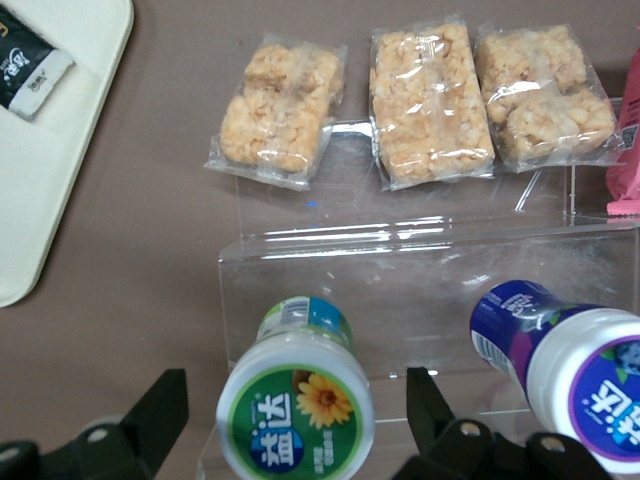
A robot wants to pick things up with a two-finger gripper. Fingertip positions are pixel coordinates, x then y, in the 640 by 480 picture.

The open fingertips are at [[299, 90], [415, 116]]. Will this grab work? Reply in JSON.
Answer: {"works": false, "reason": "finger_hits_object"}

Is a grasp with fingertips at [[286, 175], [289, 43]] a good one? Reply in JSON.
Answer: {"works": false, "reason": "finger_hits_object"}

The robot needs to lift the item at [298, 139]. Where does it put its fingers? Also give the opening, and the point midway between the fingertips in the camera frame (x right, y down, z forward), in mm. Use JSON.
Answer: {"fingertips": [[227, 84], [351, 127]], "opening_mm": 89, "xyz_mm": [-24, -92, 263]}

